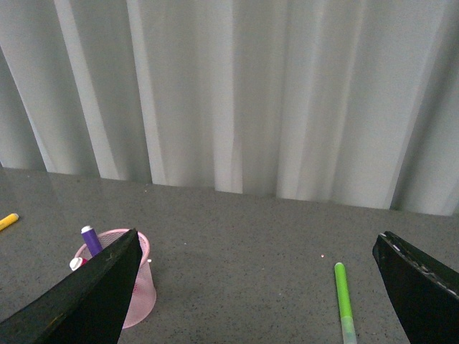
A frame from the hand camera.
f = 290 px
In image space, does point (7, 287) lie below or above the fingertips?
In the photo, point (7, 287) is below the fingertips.
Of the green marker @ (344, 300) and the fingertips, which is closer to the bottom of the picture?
The green marker @ (344, 300) is closer to the bottom edge than the fingertips.
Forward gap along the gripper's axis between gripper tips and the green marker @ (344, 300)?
17.6 centimeters.
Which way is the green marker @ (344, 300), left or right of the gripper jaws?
Should be right.
